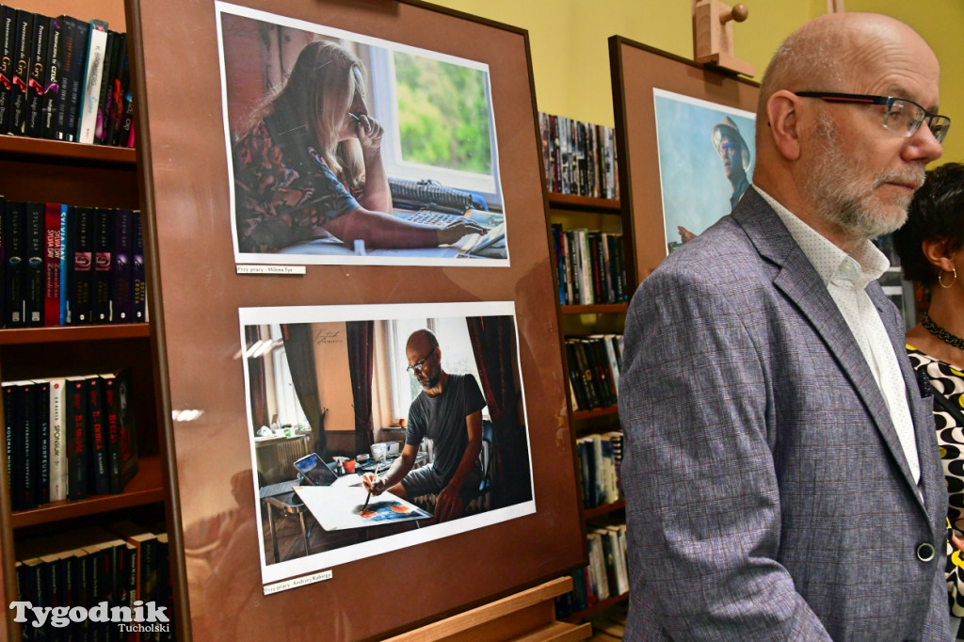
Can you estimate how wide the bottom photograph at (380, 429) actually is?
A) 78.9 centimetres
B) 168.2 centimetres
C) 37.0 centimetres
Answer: C) 37.0 centimetres
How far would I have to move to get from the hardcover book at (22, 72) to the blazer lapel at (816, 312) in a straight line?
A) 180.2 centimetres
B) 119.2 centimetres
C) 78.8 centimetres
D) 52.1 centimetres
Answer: B) 119.2 centimetres
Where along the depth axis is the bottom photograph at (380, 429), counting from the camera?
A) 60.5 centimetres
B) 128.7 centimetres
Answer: B) 128.7 centimetres
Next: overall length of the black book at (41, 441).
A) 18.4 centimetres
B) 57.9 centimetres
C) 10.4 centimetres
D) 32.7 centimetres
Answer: A) 18.4 centimetres
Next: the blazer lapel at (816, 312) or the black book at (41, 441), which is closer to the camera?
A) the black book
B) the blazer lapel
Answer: B) the blazer lapel
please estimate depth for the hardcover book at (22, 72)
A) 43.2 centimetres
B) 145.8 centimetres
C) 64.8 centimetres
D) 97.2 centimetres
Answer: B) 145.8 centimetres
